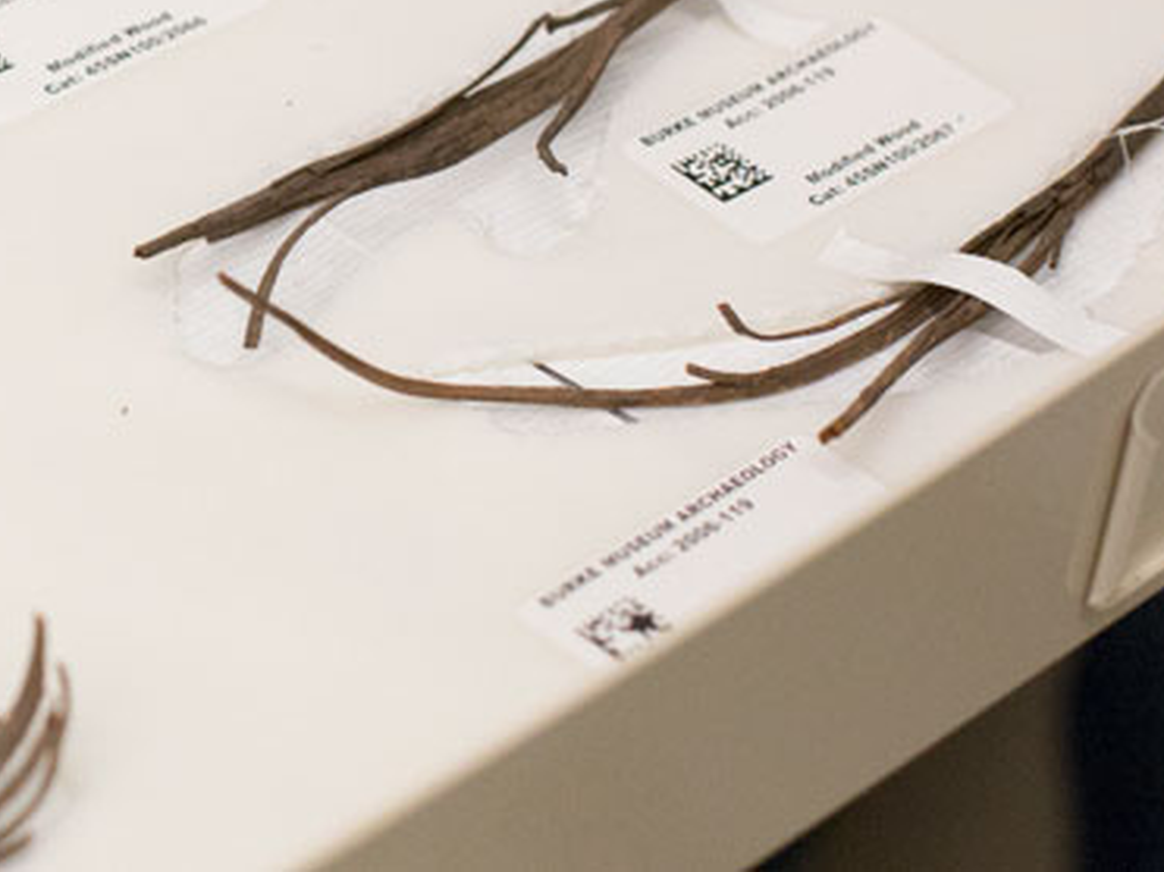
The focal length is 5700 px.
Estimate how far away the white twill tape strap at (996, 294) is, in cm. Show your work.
Edge pixels: (836, 236), (1120, 339)
Physical size ≈ 4.2 cm
Size in pixels = √((1120 − 836)² + (339 − 236)²) = 302 px
Distance = focal length × physical size / size in pixels = 5700 × 4.2 / 302 = 79.3 cm
